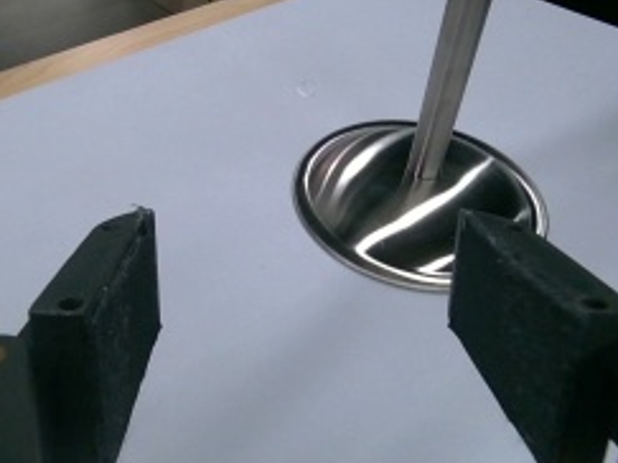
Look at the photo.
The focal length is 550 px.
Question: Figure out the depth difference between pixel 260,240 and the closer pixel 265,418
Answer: Something like 7.1 centimetres.

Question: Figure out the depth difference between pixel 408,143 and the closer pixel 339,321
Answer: Something like 8.7 centimetres.

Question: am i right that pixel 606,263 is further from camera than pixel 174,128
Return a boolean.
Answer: false

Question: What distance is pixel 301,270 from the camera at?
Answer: It's 29.1 centimetres away.

